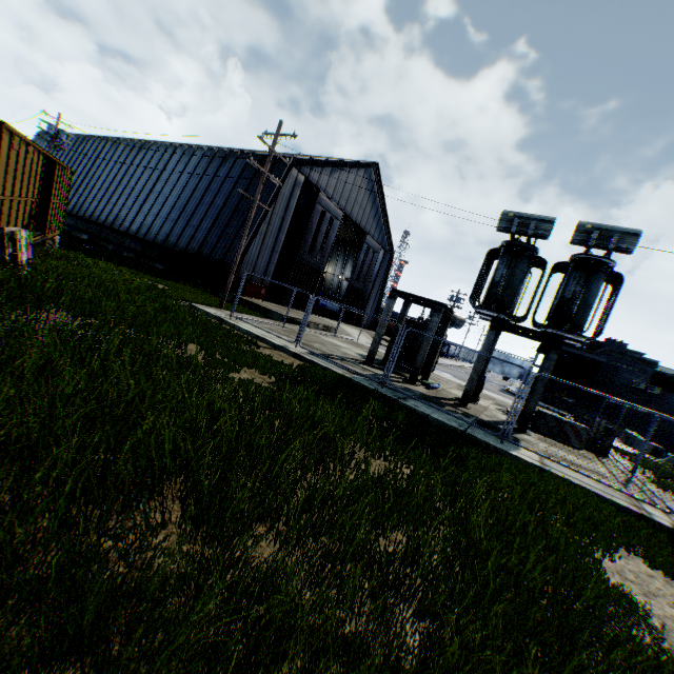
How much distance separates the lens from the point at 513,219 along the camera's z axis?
40.1 feet

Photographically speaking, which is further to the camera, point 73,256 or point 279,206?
point 279,206

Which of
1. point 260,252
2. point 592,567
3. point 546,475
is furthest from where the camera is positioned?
point 260,252

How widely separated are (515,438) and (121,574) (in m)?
11.1

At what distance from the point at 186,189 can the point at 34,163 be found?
67.2ft

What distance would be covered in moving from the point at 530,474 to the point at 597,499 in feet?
5.55

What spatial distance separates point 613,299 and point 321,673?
1426 cm

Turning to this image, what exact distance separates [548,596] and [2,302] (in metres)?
9.14

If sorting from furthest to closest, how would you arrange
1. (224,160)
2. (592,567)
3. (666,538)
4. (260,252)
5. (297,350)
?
(224,160) → (260,252) → (297,350) → (666,538) → (592,567)

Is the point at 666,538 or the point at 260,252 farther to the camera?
the point at 260,252

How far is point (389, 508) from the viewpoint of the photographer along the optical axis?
3.77 m

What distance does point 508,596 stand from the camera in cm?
327

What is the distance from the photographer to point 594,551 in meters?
4.93

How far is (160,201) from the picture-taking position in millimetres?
30203

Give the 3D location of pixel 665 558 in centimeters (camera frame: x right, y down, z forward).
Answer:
(515, 348, 529)

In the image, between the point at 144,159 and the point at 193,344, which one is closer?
the point at 193,344

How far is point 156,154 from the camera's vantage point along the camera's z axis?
33.1 metres

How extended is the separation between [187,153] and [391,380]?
3005 centimetres

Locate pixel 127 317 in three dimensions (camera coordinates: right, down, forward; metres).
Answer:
(-5.09, -0.47, 8.21)

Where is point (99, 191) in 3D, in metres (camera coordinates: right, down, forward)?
(-24.86, -15.27, 35.28)

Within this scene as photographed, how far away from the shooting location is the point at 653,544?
574 centimetres

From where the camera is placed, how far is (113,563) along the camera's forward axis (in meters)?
2.31

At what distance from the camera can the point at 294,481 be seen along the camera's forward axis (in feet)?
11.6
